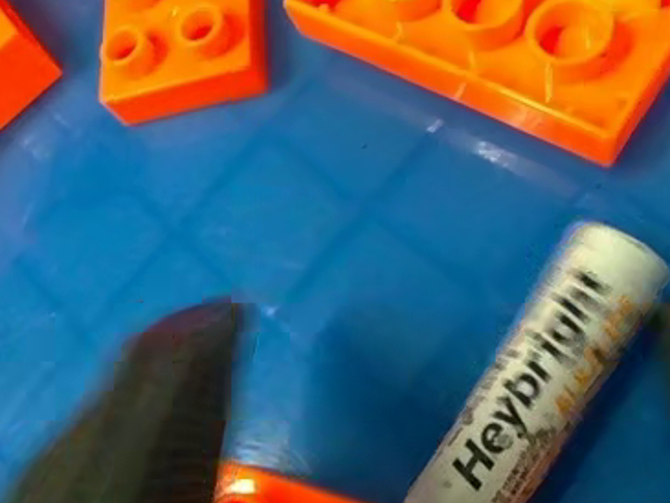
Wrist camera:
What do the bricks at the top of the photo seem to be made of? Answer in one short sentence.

They seem to be made of shiny plastic.

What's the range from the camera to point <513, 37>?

around 11.7 cm

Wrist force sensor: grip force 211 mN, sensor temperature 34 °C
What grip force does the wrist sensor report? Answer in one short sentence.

The wrist sensor reports a grip force of 211 mN.

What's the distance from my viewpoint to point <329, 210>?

around 12.4 cm

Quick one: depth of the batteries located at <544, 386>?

around 9.6 cm

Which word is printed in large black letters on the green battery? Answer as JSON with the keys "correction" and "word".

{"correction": "The battery is whitish, not green.", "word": "Heybright"}

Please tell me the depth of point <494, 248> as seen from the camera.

around 11.3 cm

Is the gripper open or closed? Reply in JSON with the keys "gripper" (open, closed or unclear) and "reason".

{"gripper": "unclear", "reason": "Only one dark finger can be plainly seen, at the lower left, so the gap between the fingers can't be judged."}

